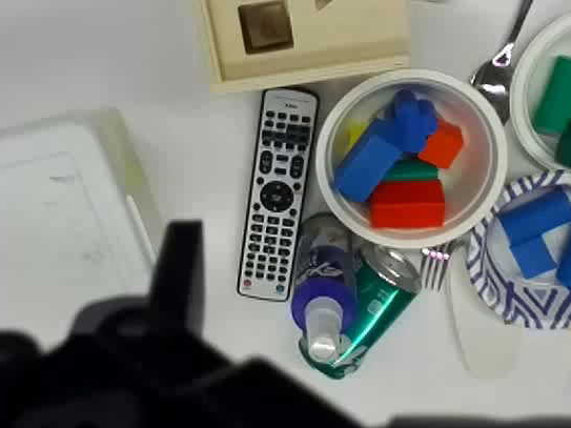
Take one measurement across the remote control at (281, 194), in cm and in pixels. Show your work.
Actual size ~ 4.7 cm
Edge pixels: (251, 190), (303, 197)
Apparent size = sqrt((303 - 251)**2 + (197 - 190)**2) = 52 px
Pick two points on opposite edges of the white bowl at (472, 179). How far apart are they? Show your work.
Actual size ~ 15.6 cm
Edge pixels: (315, 158), (506, 158)
Apparent size = 506 - 315 = 191 px
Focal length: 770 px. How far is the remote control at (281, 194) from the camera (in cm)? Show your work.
Depth = focal length * actual size / apparent size = 770 * 4.7 / 52 = 69.6 cm
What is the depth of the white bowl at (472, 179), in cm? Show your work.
Depth = focal length * actual size / apparent size = 770 * 15.6 / 191 = 62.9 cm
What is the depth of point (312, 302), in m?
0.597
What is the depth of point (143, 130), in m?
0.699
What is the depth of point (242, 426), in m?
0.087
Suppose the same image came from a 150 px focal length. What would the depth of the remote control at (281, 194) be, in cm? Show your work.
Depth = focal length * actual size / apparent size = 150 * 4.7 / 52 = 13.6 cm
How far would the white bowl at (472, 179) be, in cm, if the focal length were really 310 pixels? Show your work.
Depth = focal length * actual size / apparent size = 310 * 15.6 / 191 = 25.3 cm
